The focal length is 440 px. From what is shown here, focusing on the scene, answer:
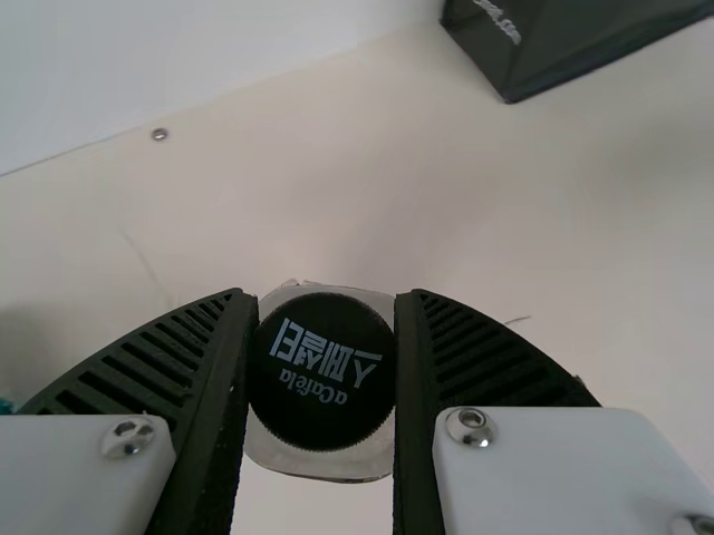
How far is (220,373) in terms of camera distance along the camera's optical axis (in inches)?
3.47

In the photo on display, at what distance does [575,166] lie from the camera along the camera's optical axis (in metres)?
0.401

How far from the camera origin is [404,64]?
1.460 ft

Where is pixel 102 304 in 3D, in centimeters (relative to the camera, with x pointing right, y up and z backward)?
(-20.5, -3.5, -34.7)

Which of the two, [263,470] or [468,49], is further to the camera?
[468,49]

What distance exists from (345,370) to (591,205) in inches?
14.17

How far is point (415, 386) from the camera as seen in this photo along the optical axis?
8.5 cm

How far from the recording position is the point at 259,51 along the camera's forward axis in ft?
1.335

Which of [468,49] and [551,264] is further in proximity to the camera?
[468,49]

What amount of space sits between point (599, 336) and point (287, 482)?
26.2cm

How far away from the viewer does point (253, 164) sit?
1.305 feet

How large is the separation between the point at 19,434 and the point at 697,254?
0.460m

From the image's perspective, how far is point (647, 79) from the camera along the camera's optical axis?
1.451 ft

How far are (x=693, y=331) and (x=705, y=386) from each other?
0.139ft

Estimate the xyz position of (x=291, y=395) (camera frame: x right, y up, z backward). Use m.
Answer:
(-0.016, -0.032, -0.105)

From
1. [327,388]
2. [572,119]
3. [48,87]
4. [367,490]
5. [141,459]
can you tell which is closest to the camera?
[141,459]

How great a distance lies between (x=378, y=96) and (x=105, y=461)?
1.373 ft

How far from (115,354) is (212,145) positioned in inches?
13.83

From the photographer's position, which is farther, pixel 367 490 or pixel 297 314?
pixel 367 490

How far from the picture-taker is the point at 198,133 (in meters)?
0.409

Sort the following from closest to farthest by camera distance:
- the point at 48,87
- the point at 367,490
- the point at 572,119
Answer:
the point at 367,490 → the point at 48,87 → the point at 572,119

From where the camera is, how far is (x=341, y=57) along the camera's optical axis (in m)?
0.447

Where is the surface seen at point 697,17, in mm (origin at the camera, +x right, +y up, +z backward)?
(366, 262, -465)
